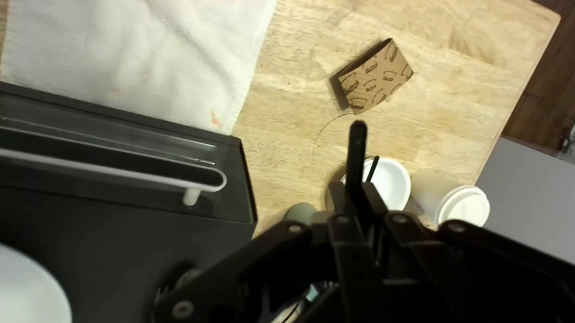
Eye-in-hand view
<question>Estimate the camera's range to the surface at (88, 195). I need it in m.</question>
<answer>0.280</answer>
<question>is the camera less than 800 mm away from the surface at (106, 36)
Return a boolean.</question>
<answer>true</answer>
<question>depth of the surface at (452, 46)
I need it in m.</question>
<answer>0.538</answer>
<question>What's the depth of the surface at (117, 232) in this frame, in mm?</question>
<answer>290</answer>
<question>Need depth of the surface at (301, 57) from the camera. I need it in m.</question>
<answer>0.483</answer>
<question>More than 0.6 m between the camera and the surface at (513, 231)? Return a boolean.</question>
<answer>true</answer>
